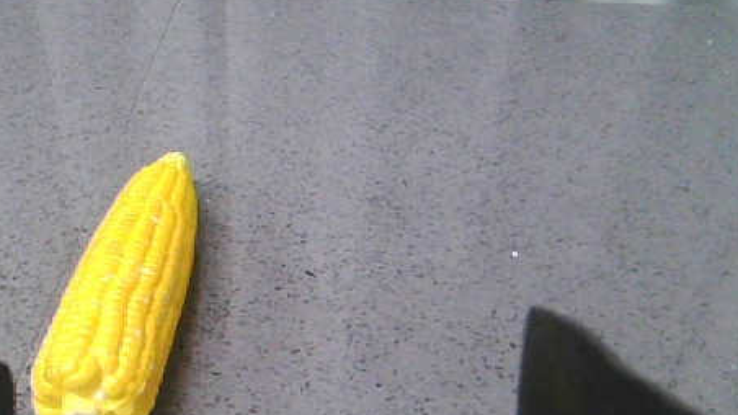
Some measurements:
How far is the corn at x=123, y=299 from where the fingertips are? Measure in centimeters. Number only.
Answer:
20.7
